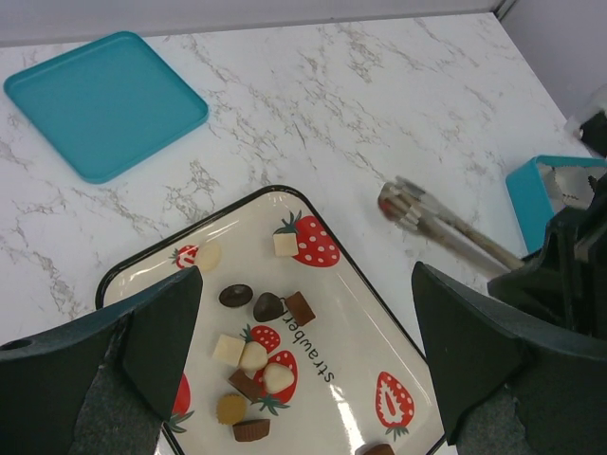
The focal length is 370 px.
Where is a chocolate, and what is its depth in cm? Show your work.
Position in the image: (302, 313)
Opposite edges: (291, 296), (307, 322)
Apparent size = sqrt((307 - 291)**2 + (322 - 296)**2) = 31 px
Actual size ~ 3.4 cm
Distance = focal length * actual size / apparent size = 370 * 3.4 / 31 = 40.6 cm
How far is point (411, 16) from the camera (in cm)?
70.7
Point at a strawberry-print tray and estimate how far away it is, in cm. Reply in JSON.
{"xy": [361, 392], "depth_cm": 41.1}
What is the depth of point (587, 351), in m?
0.065
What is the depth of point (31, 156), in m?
0.433
